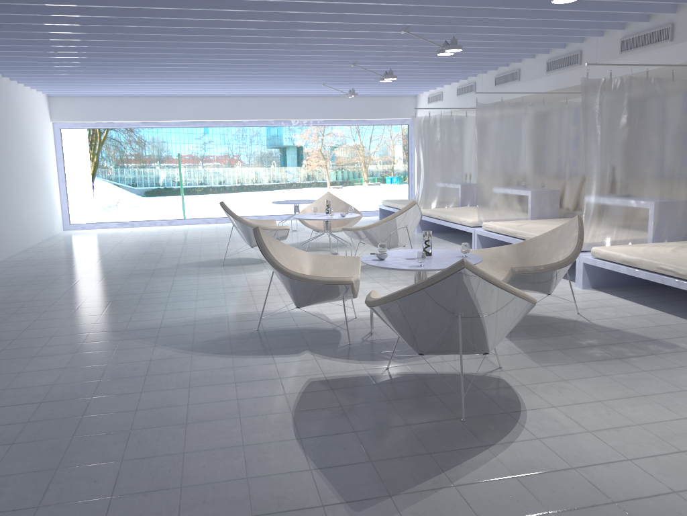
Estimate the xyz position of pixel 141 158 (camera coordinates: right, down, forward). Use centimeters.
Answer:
(-438, -216, 1291)

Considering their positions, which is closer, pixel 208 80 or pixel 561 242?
pixel 561 242

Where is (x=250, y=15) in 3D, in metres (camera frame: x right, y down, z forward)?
(-0.83, -2.16, 5.30)

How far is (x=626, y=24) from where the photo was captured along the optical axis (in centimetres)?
609

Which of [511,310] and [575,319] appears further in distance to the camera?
[575,319]

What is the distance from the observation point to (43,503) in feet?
7.14

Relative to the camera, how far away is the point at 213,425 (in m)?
2.79

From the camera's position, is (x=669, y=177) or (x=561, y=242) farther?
(x=669, y=177)

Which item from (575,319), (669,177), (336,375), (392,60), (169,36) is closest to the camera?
(336,375)

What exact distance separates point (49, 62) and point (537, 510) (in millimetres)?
7415

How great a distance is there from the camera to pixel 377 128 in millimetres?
13950

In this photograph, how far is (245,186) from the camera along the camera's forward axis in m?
13.5

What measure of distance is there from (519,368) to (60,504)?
2424mm

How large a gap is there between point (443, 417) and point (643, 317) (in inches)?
94.8

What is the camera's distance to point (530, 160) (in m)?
7.54

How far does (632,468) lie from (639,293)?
3231 mm

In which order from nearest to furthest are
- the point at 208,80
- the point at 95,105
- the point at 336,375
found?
1. the point at 336,375
2. the point at 208,80
3. the point at 95,105

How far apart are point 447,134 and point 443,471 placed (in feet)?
25.9

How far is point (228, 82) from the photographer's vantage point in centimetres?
967

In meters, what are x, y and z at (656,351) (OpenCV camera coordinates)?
(1.93, 0.57, 3.68)

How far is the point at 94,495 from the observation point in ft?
7.29

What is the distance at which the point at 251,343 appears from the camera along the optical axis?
13.2 ft

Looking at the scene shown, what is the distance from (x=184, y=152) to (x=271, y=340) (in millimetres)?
9915
